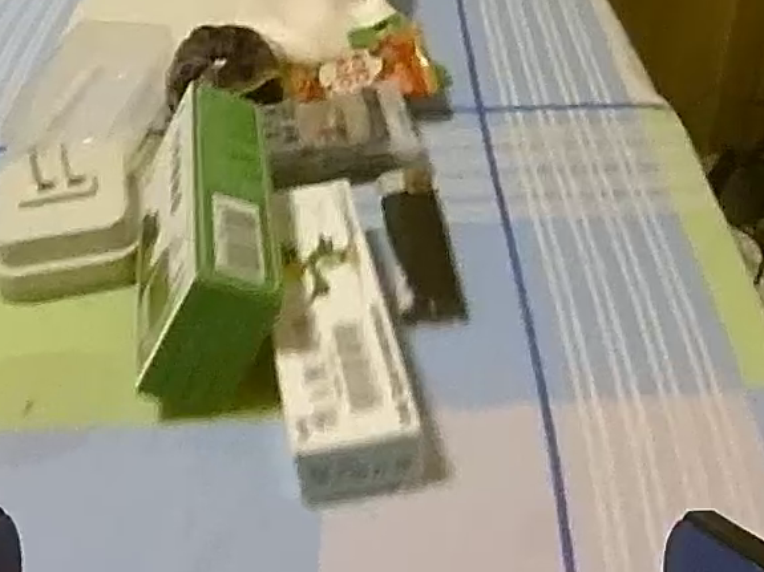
To push the green carton seen at (211, 251) aside, should the gripper travel along the left or right part of the frame? Left
If a loop walks image rows from top to bottom, which of the snack packet seen at (364, 65) or the black strip does it hit last? The black strip
